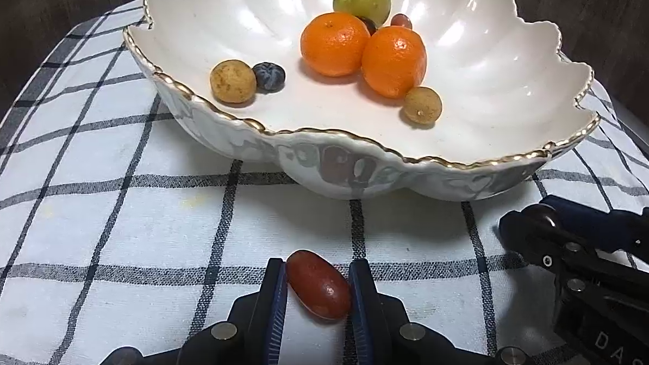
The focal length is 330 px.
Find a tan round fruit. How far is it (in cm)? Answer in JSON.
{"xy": [232, 78], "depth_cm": 17.6}
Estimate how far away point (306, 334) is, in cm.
12.0
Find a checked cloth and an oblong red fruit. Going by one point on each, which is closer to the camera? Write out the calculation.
Checked cloth: pixel (99, 232), depth ≈ 14.0 cm
Oblong red fruit: pixel (319, 286), depth ≈ 11.4 cm
Compare the depths: 11.4 < 14.0
Closer to the camera: oblong red fruit
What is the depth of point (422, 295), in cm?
13.2
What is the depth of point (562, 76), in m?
0.161
